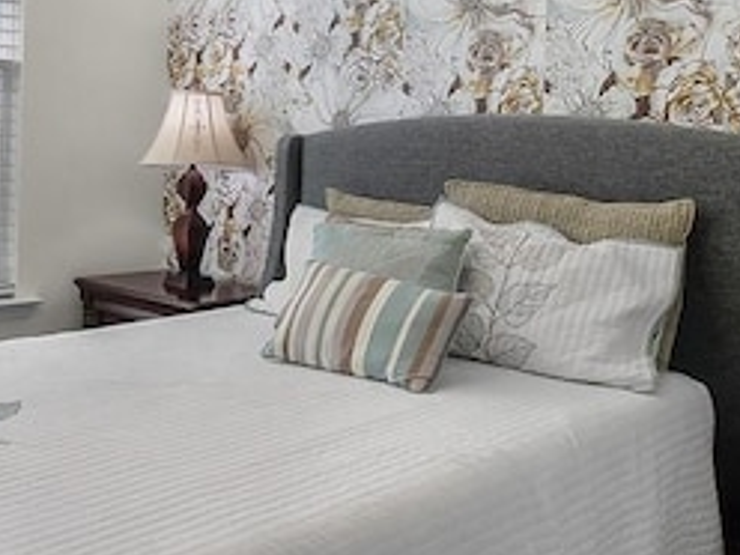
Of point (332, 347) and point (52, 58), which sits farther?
point (52, 58)

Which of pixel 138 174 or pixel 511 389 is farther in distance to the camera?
pixel 138 174

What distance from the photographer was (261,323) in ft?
9.19

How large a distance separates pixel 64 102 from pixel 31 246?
572 mm

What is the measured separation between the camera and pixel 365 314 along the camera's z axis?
2.23m

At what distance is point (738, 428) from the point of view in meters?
2.41

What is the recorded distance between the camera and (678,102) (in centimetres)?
263

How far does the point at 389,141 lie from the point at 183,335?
0.94 meters

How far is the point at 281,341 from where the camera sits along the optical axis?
233cm

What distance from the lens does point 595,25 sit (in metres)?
2.75

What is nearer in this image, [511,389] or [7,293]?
[511,389]

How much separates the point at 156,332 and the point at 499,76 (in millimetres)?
1310

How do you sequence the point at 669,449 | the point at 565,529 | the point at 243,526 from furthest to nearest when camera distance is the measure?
the point at 669,449, the point at 565,529, the point at 243,526

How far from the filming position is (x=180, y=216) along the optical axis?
3658mm

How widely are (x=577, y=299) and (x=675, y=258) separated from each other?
0.79 feet

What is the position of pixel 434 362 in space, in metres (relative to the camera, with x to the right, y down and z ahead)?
(0.13, 0.18, 2.15)

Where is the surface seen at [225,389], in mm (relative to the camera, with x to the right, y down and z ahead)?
(-313, 234, 2027)

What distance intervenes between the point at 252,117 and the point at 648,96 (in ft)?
5.05

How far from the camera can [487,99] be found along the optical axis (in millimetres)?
2992

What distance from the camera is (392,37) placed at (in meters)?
3.20

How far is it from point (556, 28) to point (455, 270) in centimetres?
91

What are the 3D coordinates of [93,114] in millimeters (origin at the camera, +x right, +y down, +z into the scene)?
(-1110, -652, 3669)

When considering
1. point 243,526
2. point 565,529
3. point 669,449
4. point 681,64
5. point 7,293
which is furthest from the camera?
point 7,293
